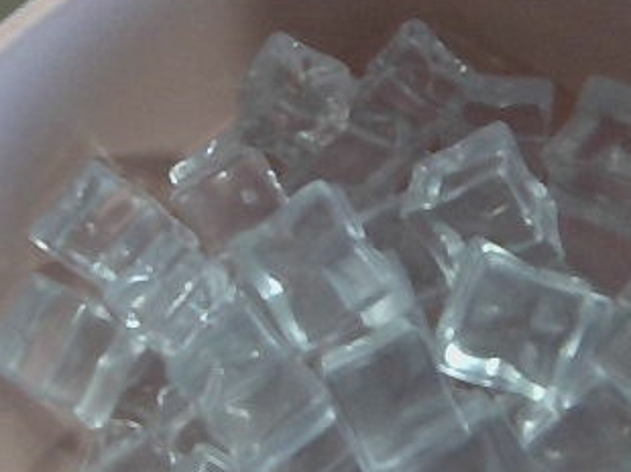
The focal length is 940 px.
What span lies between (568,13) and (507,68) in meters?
0.022

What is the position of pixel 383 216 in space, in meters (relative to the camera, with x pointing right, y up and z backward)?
(0.013, 0.004, -0.186)

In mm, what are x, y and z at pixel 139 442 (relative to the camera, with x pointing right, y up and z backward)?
(-36, -42, -194)

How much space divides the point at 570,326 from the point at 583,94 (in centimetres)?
4.8

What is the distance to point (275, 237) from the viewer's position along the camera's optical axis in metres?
0.182

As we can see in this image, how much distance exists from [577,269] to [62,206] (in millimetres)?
103

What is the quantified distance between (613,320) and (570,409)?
19mm

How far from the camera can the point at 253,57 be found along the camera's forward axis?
19.0 centimetres

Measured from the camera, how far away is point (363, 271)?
18.1 cm

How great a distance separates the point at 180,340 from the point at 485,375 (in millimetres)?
58

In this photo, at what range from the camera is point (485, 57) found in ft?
0.633

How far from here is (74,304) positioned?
0.638 ft

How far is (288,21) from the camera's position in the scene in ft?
0.599

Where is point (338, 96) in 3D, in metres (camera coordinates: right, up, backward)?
(0.005, 0.029, -0.194)

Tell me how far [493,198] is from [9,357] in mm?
102

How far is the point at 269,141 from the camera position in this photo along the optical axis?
0.196 metres

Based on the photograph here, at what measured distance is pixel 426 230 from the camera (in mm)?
183

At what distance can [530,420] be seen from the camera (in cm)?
17.9
